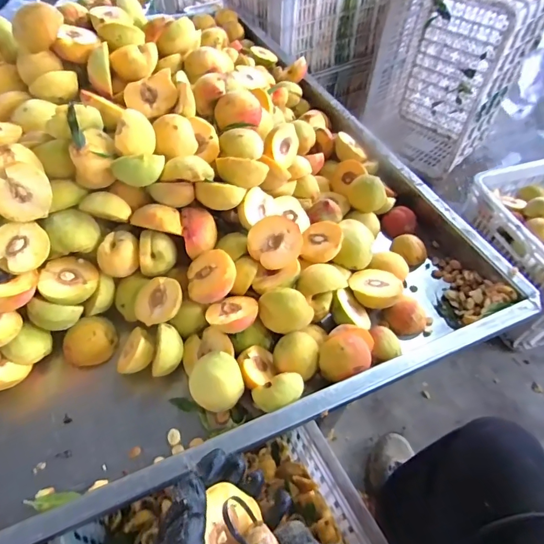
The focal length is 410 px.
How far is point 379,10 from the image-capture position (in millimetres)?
1248

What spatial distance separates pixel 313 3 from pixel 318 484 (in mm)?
1166

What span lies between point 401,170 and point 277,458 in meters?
0.540

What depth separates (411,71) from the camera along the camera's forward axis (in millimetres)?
1502

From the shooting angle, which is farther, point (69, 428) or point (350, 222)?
point (350, 222)

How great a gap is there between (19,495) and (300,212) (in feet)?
1.582

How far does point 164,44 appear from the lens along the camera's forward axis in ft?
2.037

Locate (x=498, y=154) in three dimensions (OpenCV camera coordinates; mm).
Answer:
(834, -433, 1520)

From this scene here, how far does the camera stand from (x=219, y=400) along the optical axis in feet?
1.465

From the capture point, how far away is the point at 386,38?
128.1 centimetres

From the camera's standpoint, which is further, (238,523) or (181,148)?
(181,148)

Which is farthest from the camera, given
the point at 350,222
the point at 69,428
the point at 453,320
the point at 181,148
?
the point at 350,222

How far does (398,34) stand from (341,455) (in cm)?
127.3

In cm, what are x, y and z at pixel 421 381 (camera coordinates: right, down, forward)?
(34.3, 25.3, 95.6)

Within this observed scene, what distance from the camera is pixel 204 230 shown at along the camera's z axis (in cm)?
51.6

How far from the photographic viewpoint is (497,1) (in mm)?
1047

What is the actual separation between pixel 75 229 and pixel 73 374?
0.178 metres

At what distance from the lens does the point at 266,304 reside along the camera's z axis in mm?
485

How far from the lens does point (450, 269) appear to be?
0.635 m

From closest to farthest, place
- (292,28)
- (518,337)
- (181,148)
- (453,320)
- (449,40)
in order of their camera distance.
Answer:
(181,148), (453,320), (518,337), (292,28), (449,40)

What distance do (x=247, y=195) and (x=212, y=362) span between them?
0.725 feet

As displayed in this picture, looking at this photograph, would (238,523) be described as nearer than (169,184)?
Yes

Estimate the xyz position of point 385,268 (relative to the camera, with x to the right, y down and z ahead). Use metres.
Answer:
(0.167, -0.006, 0.608)
